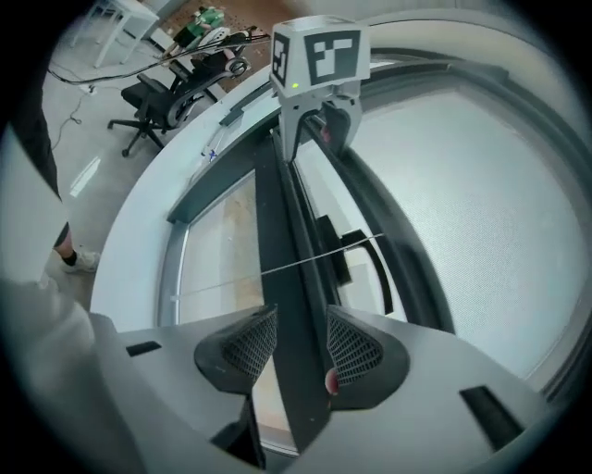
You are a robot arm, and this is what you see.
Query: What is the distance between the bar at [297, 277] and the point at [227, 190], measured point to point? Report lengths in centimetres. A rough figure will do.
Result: 54
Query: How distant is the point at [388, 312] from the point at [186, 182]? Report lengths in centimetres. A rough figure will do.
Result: 112
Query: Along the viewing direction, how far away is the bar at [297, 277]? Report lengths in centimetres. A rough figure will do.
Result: 18
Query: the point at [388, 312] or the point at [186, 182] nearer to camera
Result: point at [388, 312]
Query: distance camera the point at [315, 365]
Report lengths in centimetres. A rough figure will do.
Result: 13
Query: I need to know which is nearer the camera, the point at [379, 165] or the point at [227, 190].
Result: point at [379, 165]
